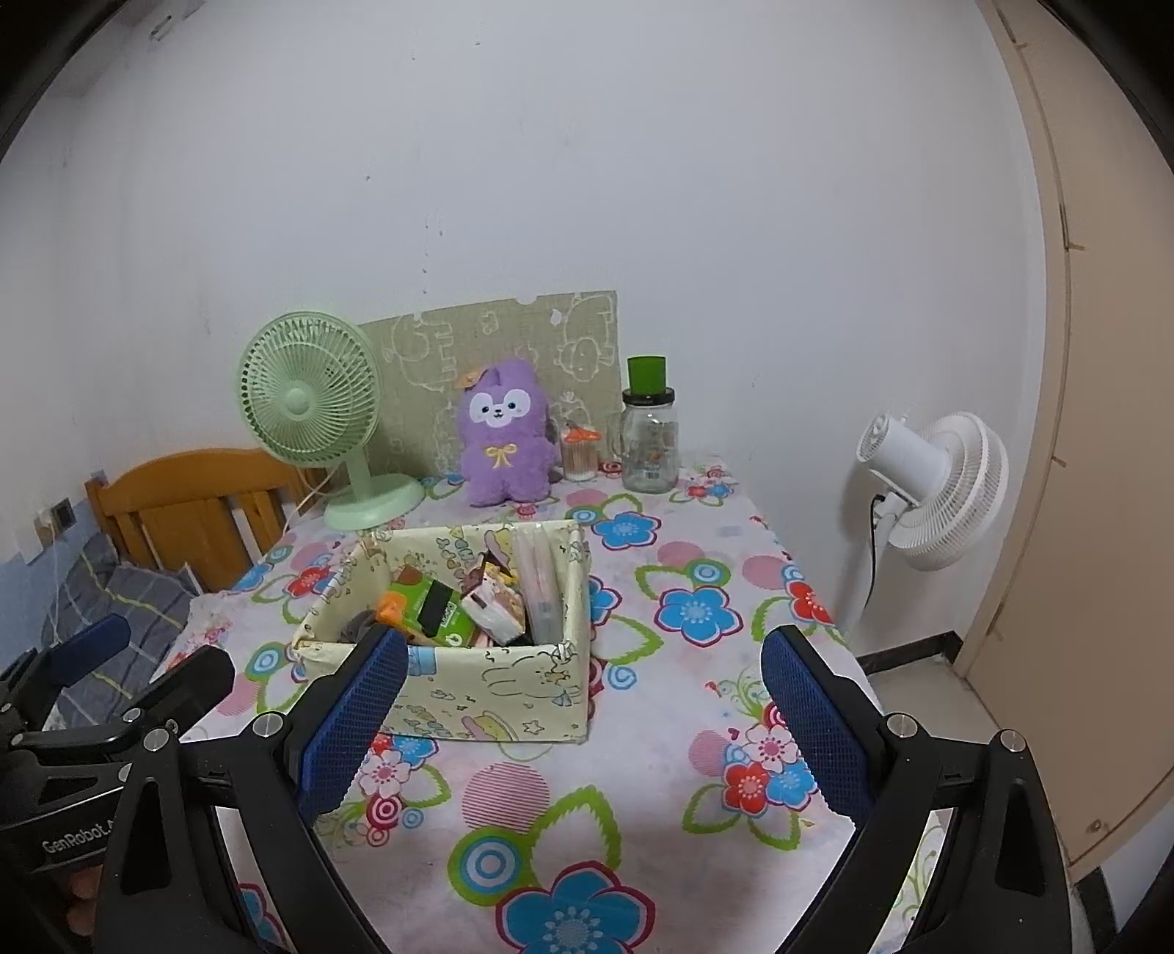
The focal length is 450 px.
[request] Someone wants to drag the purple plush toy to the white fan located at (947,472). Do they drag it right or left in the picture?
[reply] Right.
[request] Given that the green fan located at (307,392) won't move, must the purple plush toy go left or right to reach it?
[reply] Left.
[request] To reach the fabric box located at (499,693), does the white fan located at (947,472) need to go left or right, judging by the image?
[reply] Left.
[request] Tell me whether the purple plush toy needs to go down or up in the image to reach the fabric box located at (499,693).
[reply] Down.
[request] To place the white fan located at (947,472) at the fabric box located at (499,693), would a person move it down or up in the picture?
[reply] Down.
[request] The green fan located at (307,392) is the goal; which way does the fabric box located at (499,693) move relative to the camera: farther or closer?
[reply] Farther.
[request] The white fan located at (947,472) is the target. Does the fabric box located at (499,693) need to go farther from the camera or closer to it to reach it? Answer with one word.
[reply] Farther.
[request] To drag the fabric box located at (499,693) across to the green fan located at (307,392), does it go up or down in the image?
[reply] Up.
